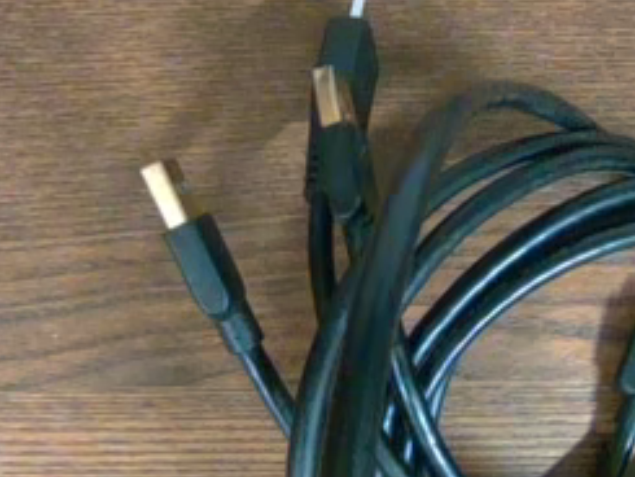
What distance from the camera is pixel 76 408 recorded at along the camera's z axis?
0.21m

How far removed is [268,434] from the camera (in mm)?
207

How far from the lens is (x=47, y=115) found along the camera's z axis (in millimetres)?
210

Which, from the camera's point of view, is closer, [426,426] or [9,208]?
[426,426]

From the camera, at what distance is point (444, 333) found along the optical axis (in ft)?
0.63

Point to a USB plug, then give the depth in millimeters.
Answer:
(198, 250), 186 millimeters

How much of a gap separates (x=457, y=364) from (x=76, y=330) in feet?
0.31

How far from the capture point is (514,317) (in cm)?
21.1

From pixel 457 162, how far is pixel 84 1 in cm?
10.0

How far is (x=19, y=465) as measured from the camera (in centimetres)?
20.4

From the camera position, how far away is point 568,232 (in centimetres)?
19.4

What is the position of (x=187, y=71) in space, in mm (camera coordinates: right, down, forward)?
(-32, -41, 212)

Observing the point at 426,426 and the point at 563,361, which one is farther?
the point at 563,361

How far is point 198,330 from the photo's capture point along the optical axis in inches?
8.18

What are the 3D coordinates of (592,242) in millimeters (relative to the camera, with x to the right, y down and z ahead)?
(63, 1, 191)

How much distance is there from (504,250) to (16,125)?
12.1 cm

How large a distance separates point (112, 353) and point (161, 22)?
82 mm

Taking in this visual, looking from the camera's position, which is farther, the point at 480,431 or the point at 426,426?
the point at 480,431

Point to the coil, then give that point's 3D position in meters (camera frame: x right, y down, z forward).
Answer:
(607,444), at (0.074, 0.053, 0.209)
